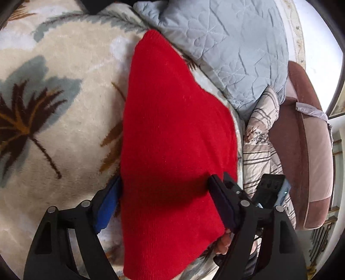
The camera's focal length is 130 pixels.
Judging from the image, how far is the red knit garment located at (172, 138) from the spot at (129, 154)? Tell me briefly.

approx 38mm

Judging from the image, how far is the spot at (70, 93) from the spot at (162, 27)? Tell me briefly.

approx 198mm

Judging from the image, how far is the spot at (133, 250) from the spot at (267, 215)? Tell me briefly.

approx 111mm

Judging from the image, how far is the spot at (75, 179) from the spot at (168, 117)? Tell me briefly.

approx 97mm

